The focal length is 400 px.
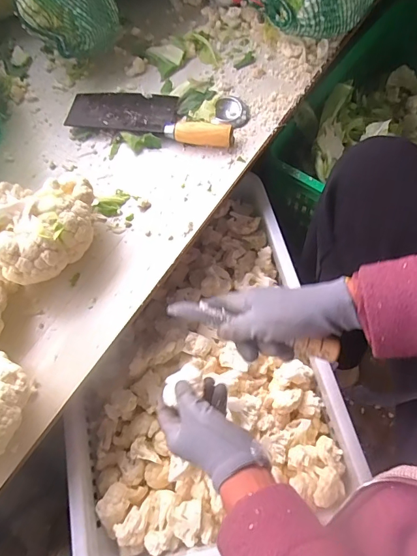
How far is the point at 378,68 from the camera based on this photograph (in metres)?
0.903

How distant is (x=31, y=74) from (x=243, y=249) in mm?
490

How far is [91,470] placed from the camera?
54.5 cm

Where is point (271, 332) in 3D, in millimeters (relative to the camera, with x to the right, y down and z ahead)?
(61, 53, 388)

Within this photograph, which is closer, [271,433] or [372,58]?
[271,433]

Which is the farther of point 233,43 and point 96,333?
point 233,43

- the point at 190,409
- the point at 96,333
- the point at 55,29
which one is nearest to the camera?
the point at 190,409

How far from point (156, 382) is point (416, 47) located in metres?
0.869

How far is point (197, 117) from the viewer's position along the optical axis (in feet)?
2.070

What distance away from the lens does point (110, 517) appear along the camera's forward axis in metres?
0.513

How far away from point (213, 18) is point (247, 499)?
75.5 centimetres

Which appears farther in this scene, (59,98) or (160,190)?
(59,98)

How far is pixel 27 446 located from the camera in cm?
44.8

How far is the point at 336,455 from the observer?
0.518 metres

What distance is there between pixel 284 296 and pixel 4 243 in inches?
12.25

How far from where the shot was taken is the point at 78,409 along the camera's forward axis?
1.896ft

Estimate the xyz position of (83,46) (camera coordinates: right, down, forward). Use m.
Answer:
(-0.202, -0.374, 0.641)

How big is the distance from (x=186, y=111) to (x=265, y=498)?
0.550 metres

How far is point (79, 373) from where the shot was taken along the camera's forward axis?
0.477 m

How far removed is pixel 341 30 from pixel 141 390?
0.626 meters

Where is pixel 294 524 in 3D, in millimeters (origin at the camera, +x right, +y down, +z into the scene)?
(72, 205, 336)

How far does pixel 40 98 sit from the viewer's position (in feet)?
2.236

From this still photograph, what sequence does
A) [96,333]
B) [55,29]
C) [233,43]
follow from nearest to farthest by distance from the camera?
[96,333] → [55,29] → [233,43]
